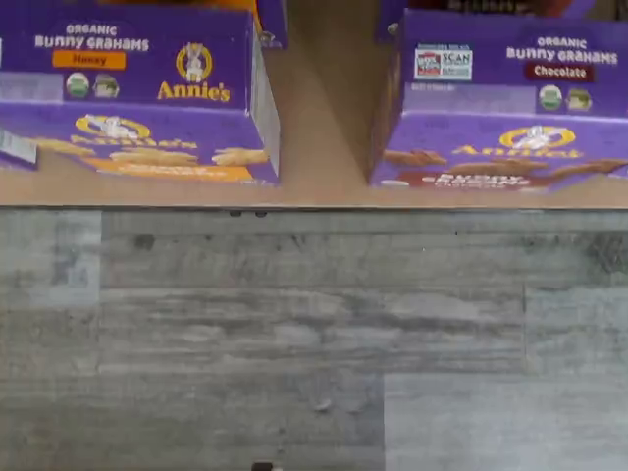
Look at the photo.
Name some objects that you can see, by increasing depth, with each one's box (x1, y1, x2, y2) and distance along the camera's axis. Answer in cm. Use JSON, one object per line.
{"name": "purple cracker box", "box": [371, 11, 628, 191], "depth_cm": 25.8}
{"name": "purple cracker box", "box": [0, 0, 280, 184], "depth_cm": 25.8}
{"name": "purple cracker box", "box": [0, 129, 38, 171], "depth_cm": 42.6}

